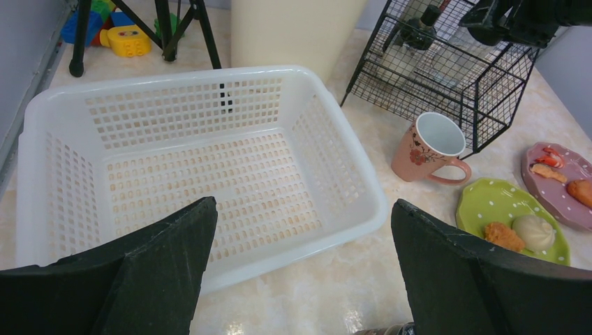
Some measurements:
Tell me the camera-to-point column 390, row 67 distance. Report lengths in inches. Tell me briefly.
21.8 inches from the camera.

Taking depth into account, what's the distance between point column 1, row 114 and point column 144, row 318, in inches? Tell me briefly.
roughly 19.7 inches

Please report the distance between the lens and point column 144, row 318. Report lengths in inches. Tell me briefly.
Somewhere near 3.2 inches.

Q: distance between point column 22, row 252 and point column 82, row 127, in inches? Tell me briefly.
I get 6.7 inches.

